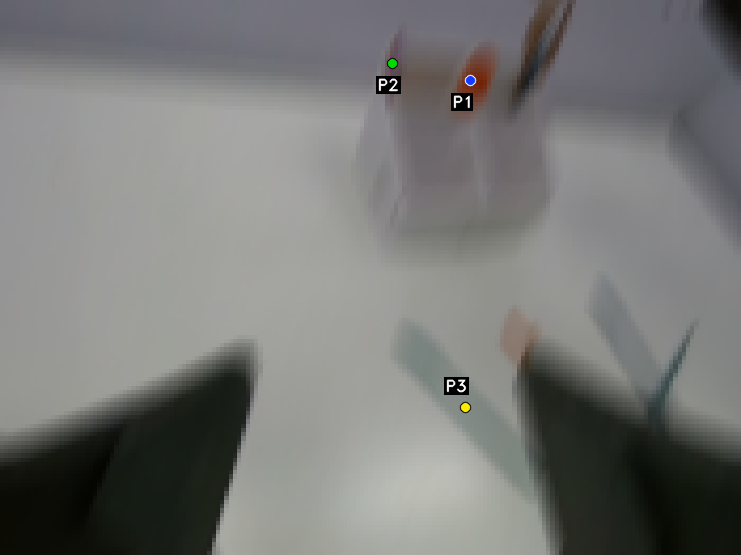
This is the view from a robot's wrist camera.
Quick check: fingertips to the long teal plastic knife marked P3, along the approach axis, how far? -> Still 132 mm.
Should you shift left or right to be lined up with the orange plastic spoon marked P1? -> Right, as far as I can tell.
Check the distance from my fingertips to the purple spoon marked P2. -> About 416 mm.
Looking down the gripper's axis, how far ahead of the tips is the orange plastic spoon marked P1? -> 411 mm ahead.
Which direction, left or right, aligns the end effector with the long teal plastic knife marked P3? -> I'm going with right.
